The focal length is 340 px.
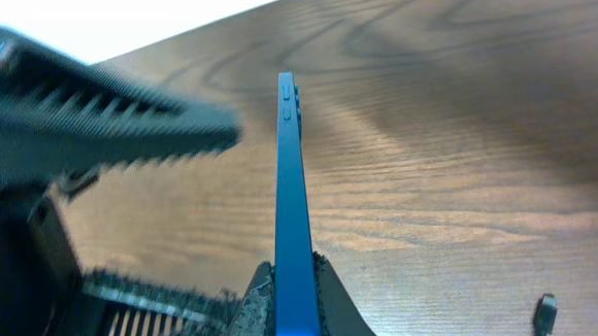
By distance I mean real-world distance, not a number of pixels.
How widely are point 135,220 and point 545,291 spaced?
469 mm

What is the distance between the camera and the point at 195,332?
0.13 meters

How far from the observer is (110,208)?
476 millimetres

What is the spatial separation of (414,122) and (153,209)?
1.156ft

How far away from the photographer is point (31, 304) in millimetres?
128

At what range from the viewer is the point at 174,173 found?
45.4 centimetres

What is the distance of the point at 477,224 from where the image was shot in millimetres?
321

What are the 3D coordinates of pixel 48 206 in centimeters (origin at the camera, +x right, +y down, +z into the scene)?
(-10.2, 1.6, 13.1)

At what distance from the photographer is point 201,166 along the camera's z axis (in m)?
0.44

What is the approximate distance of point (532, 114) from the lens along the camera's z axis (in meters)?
0.33

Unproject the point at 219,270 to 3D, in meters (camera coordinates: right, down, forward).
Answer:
(-0.095, 0.122, 0.394)

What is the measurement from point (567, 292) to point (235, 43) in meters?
0.47

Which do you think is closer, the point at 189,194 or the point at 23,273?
the point at 23,273

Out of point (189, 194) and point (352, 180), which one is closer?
point (352, 180)

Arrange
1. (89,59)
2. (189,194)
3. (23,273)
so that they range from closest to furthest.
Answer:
(23,273), (189,194), (89,59)

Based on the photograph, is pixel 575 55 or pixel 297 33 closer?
pixel 575 55

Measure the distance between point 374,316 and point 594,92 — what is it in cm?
29.5

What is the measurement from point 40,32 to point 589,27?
70.7 cm

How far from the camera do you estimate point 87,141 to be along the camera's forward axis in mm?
73

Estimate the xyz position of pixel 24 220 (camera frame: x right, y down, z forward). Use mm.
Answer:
(-100, 19, 116)

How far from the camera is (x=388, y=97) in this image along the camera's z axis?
38.4 cm

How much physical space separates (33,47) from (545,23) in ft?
1.42

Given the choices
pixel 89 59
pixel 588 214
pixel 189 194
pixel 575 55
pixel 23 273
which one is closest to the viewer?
pixel 23 273
